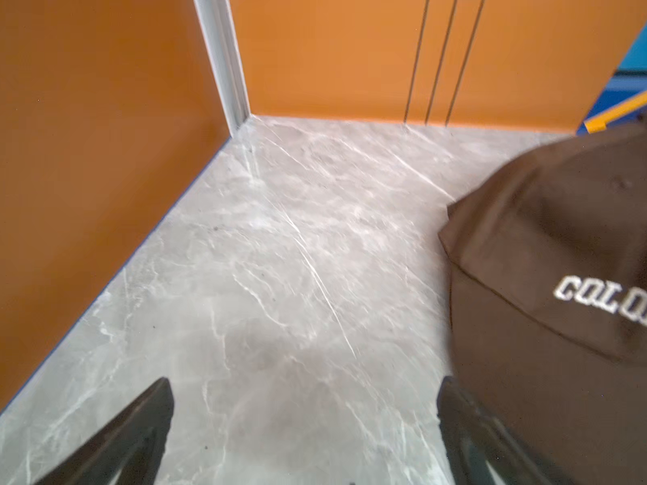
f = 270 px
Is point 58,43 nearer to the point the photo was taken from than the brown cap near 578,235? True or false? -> False.
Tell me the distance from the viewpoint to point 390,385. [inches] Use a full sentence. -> Point 390,385 has a depth from the camera of 8.7 in.
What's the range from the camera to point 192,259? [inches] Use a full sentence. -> Measured from the camera, point 192,259 is 12.1 in away.
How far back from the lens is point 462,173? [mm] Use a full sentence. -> Looking through the camera, point 462,173 is about 398 mm away.
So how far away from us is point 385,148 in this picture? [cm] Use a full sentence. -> From the viewpoint of this photo, point 385,148 is 44.8 cm away.
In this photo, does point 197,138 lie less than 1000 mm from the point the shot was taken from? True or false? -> True.
